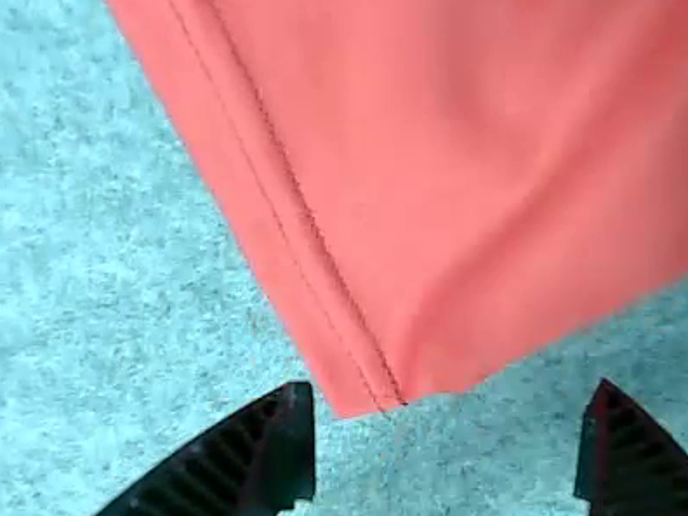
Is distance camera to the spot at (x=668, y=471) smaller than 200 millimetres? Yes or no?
Yes

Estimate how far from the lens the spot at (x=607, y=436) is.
About 11.3 centimetres

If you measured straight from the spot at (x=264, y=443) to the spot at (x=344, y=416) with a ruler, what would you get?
About 10.6 centimetres

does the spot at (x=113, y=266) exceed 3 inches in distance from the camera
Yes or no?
Yes

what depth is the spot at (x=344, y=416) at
About 21.9 centimetres

